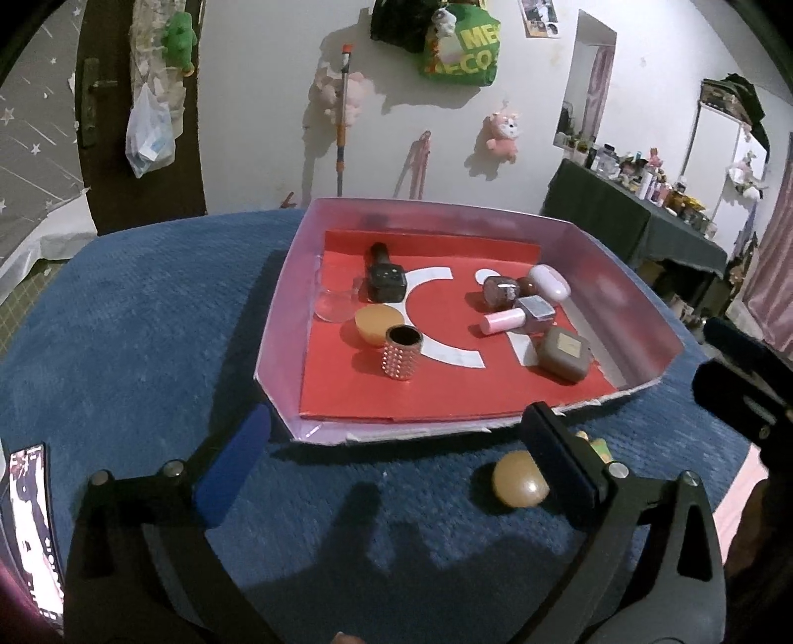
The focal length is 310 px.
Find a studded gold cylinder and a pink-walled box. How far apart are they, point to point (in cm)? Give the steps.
Studded gold cylinder: at (403, 341), depth: about 21.3 cm
Pink-walled box: at (634, 345), depth: about 23.7 cm
Offset across the image: about 23.6 cm
Depth offset = 23.7 - 21.3 = 2.4 cm
Straight-line distance = sqrt(offset across the image^2 + depth offset^2) = sqrt(23.6^2 + 2.4^2) = 23.7 cm
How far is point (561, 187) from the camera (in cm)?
136.5
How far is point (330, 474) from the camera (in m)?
0.157
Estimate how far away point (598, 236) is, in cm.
115.2
